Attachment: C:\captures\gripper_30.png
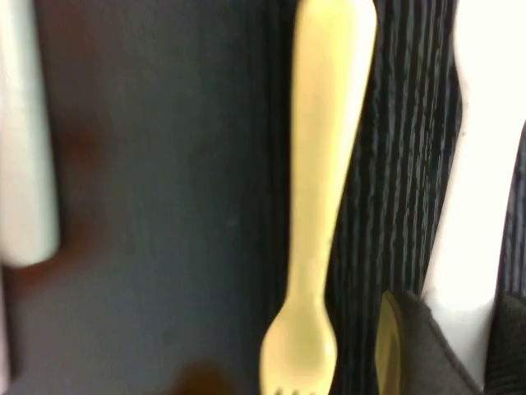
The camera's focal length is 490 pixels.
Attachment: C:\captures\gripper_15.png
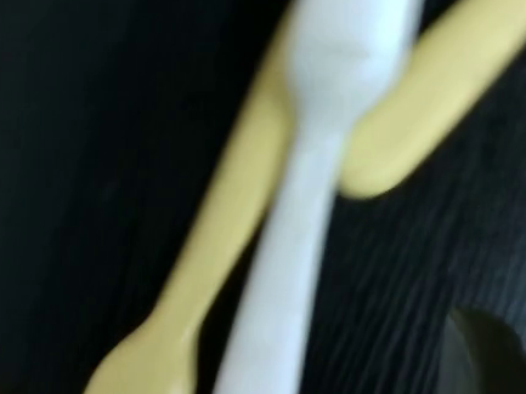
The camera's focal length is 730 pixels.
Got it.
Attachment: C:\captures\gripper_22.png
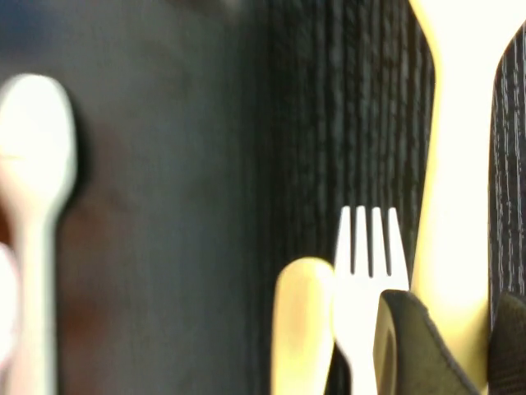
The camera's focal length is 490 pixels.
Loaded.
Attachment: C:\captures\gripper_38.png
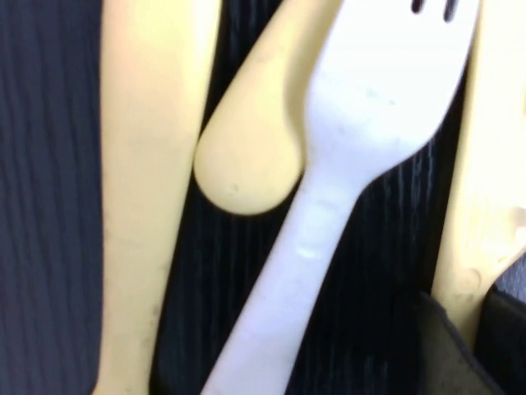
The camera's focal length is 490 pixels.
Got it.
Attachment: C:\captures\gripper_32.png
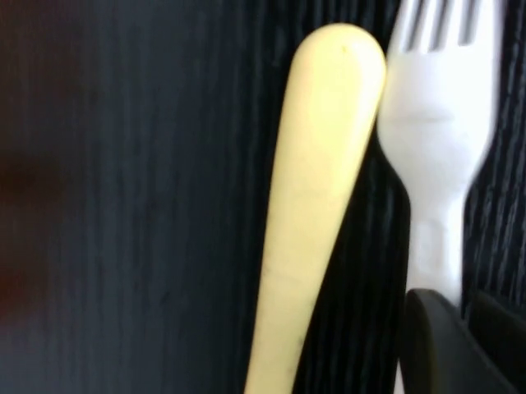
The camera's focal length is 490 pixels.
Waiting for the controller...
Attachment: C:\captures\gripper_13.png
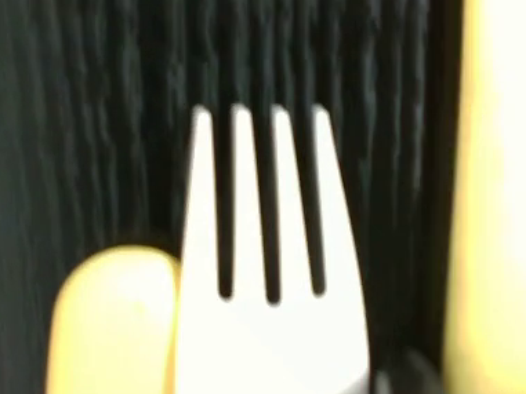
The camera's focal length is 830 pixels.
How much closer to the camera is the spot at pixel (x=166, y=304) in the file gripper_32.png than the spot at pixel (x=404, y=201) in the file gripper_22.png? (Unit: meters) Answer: 0.065 m.
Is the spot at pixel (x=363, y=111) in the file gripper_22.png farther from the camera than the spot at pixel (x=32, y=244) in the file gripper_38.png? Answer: Yep.
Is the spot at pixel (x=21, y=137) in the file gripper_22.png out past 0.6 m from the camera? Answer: Nope.
